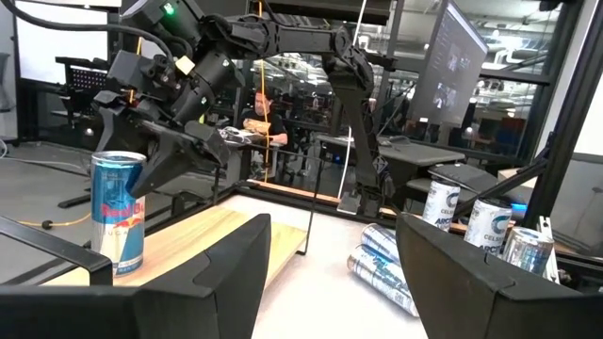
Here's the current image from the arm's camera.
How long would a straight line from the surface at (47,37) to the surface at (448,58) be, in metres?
Taking depth into account, the surface at (47,37) and the surface at (448,58) are 4.44 m apart.
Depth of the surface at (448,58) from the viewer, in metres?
From the look of it, the surface at (448,58) is 1.03 m from the camera.
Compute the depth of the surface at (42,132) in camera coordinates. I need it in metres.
The surface at (42,132) sits 3.84 m from the camera.
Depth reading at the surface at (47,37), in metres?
From where the picture was taken, the surface at (47,37) is about 3.51 m away.
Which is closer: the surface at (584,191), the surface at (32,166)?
Looking at the surface at (584,191) and the surface at (32,166), the camera sits closer to the surface at (584,191).
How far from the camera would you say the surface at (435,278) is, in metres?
The surface at (435,278) sits 0.08 m from the camera.
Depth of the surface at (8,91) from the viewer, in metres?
The distance between the camera and the surface at (8,91) comes out to 3.50 m.
